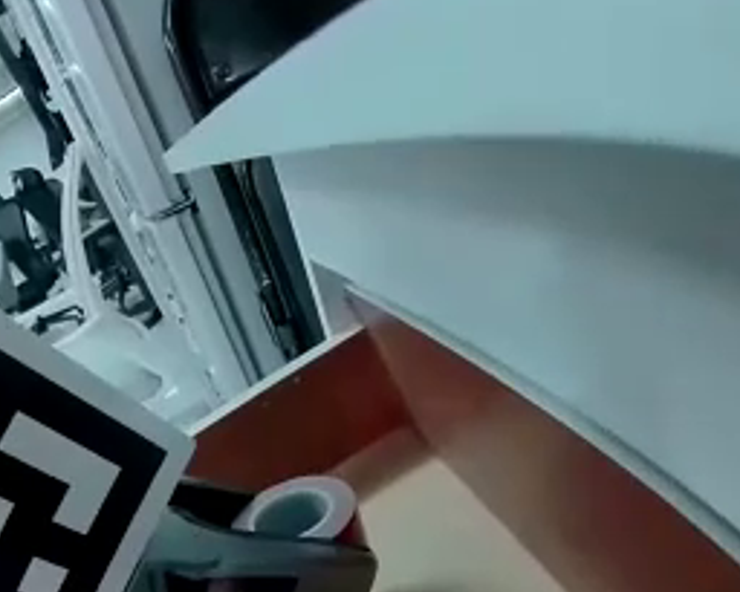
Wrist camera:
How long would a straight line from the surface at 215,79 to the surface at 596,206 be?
The distance separating the surface at 215,79 and the surface at 596,206 is roughly 478 mm.

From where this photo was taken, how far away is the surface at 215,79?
The camera sees the surface at 215,79 at a depth of 467 mm.

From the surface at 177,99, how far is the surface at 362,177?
The surface at 177,99 and the surface at 362,177 sit about 415 mm from each other.

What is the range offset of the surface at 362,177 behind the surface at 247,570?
The range offset of the surface at 362,177 beyond the surface at 247,570 is 72 mm.

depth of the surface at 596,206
The camera sees the surface at 596,206 at a depth of 92 mm.

